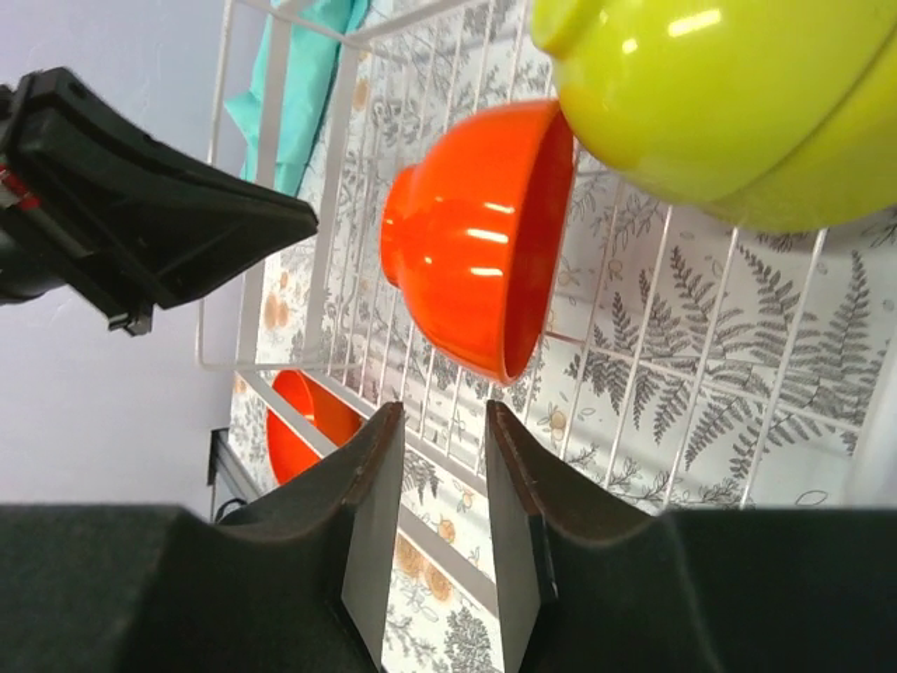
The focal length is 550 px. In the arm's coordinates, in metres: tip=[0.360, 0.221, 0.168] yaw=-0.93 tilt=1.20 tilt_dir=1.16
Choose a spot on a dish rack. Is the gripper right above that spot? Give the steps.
Dish rack: pixel (711, 363)
Going straight down, the gripper lands at: (715, 402)
Error right in the image ≈ -0.001 m
Error up in the image ≈ 0.017 m
Image right, in the arm's axes = (cos(yaw), sin(yaw)) = (cos(-0.93), sin(-0.93)) = (0.598, -0.802)
Image up, in the arm's axes = (-sin(yaw), cos(yaw)) = (0.802, 0.598)
Move = error right * image right + error up * image up = -0.001 * (0.598, -0.802) + 0.017 * (0.802, 0.598) = (0.013, 0.011) m
Target = tip + move = (0.360, 0.221) + (0.013, 0.011) = (0.373, 0.232) m
Length of the move = sqrt(0.013^2 + 0.011^2) = 0.017 m
Lined up (within 0.02 m)? 0.017 < 0.02, so yes
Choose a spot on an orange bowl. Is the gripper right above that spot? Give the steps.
Orange bowl: pixel (471, 227)
Going straight down, the gripper lands at: (715, 402)
Error right in the image ≈ -0.011 m
Error up in the image ≈ 0.058 m
Image right, in the arm's axes = (cos(yaw), sin(yaw)) = (cos(-0.93), sin(-0.93)) = (0.598, -0.802)
Image up, in the arm's axes = (-sin(yaw), cos(yaw)) = (0.802, 0.598)
Move = error right * image right + error up * image up = -0.011 * (0.598, -0.802) + 0.058 * (0.802, 0.598) = (0.040, 0.044) m
Target = tip + move = (0.360, 0.221) + (0.040, 0.044) = (0.400, 0.265) m
Length of the move = sqrt(0.040^2 + 0.044^2) = 0.059 m
Lined up (within 0.02 m)? 0.059 >= 0.02, so no
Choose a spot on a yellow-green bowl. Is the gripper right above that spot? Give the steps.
Yellow-green bowl: pixel (749, 111)
Going straight down, the gripper lands at: (715, 402)
Error right in the image ≈ 0.065 m
Error up in the image ≈ 0.072 m
Image right, in the arm's axes = (cos(yaw), sin(yaw)) = (cos(-0.93), sin(-0.93)) = (0.598, -0.802)
Image up, in the arm's axes = (-sin(yaw), cos(yaw)) = (0.802, 0.598)
Move = error right * image right + error up * image up = 0.065 * (0.598, -0.802) + 0.072 * (0.802, 0.598) = (0.097, -0.009) m
Target = tip + move = (0.360, 0.221) + (0.097, -0.009) = (0.457, 0.212) m
Length of the move = sqrt(0.097^2 + (-0.009)^2) = 0.097 m
Lined up (within 0.02 m)? 0.097 >= 0.02, so no
